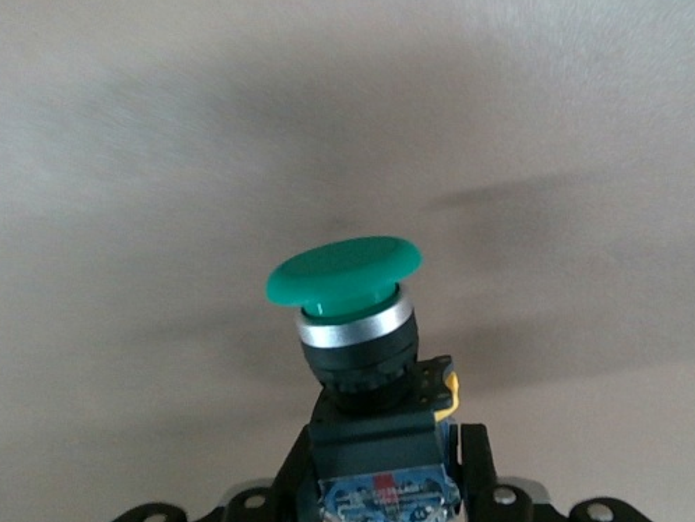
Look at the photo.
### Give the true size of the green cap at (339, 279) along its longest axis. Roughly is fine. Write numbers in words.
Four centimetres.

